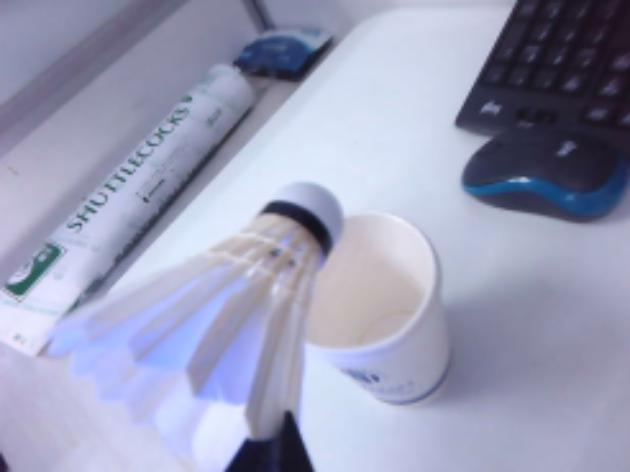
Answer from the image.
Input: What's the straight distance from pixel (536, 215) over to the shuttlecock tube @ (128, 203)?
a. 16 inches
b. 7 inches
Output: a
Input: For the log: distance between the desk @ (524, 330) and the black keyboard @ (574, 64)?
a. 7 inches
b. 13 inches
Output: a
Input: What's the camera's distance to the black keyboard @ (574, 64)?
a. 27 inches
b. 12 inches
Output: b
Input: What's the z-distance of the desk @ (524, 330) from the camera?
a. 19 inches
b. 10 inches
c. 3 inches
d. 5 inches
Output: b
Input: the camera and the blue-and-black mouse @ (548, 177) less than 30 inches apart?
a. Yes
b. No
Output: a
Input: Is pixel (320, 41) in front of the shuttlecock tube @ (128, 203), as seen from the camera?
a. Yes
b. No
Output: b
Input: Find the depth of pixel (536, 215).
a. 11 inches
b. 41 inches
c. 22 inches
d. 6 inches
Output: a
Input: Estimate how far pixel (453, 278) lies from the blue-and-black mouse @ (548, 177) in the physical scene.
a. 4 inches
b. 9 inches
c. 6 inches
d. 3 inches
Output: d
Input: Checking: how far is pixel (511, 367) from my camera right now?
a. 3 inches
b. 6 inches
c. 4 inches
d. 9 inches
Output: d
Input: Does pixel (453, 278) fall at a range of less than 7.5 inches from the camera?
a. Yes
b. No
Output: b
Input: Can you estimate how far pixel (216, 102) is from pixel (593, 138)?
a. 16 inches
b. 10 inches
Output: a
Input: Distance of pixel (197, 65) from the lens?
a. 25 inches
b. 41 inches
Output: a
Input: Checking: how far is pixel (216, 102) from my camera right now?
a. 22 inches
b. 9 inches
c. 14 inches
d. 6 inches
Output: a
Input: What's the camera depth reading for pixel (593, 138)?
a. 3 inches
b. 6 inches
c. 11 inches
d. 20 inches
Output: c
